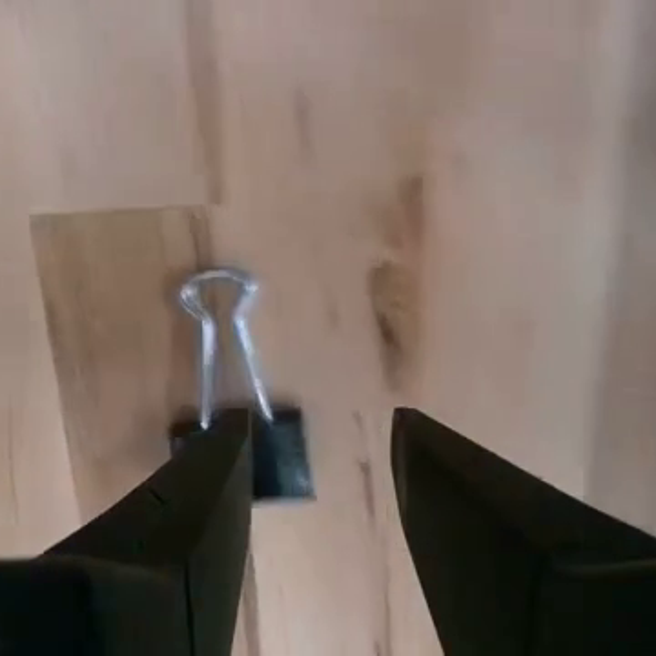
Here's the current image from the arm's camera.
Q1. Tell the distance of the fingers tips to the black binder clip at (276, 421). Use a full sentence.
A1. The distance from the fingertips to the black binder clip at (276, 421) is 1.3 inches.

